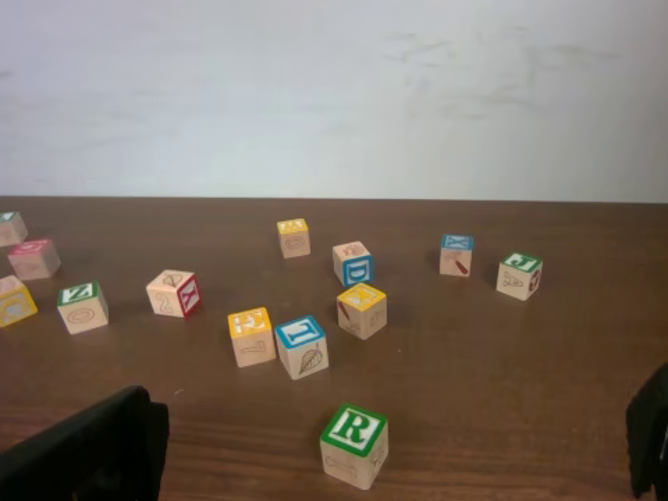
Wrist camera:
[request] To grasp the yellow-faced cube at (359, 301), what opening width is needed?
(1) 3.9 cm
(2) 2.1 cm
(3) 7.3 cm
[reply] 1
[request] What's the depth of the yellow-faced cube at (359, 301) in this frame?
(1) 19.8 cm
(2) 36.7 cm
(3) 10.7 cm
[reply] 2
